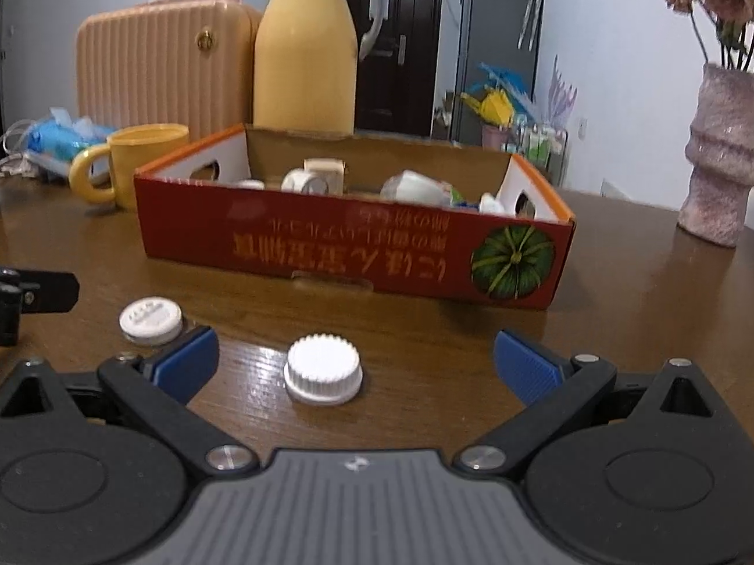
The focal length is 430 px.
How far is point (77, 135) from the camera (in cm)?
47.8
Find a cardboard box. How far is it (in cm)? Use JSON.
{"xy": [455, 254], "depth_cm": 28.3}
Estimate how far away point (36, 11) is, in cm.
269.4
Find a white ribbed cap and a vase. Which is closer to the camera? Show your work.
White ribbed cap: pixel (322, 372), depth ≈ 20.4 cm
Vase: pixel (720, 128), depth ≈ 40.1 cm
Depths: 20.4 < 40.1
Closer to the camera: white ribbed cap
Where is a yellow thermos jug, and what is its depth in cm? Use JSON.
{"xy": [306, 55], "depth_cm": 50.0}
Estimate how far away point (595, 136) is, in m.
1.52
